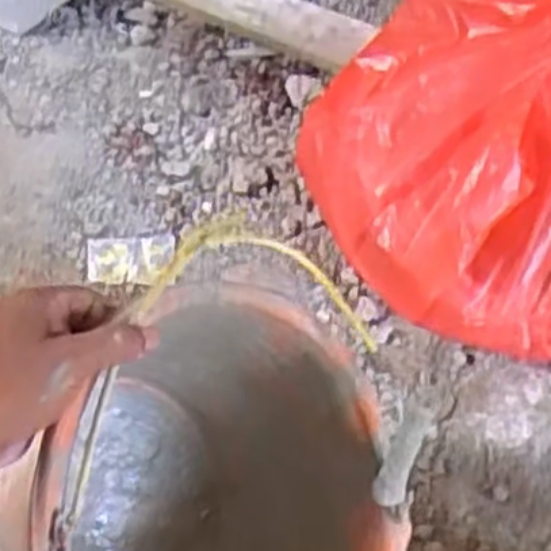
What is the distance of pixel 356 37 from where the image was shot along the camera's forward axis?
111.4cm

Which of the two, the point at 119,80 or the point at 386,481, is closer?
the point at 386,481

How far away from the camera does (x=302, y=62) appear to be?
1.146 m

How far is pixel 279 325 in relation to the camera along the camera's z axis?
63.6cm

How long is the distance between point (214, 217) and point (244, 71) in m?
0.231

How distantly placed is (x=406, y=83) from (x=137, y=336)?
1.502ft

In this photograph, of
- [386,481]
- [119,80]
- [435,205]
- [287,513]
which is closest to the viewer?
[386,481]

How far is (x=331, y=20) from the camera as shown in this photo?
1.135 meters

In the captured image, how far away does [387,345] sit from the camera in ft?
3.078

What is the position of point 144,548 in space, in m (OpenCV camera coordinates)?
(-0.106, 0.218, 0.771)

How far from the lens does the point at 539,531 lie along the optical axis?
0.835 meters

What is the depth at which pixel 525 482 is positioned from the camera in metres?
0.856

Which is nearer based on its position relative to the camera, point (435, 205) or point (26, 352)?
point (26, 352)

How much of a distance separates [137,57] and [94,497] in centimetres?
64.4

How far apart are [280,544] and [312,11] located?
2.203 feet

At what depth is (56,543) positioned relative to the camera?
0.520 m

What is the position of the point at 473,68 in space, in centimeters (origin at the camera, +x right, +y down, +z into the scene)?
(17.5, -18.5, 86.2)

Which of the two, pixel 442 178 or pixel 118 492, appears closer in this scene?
pixel 118 492

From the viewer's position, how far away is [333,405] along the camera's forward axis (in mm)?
691

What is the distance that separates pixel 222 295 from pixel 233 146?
0.497 m

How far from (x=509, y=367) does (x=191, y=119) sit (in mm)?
460

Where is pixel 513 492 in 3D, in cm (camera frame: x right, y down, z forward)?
(20.1, 18.3, 85.4)

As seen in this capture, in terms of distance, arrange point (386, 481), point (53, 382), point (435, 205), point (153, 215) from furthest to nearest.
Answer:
1. point (153, 215)
2. point (435, 205)
3. point (386, 481)
4. point (53, 382)
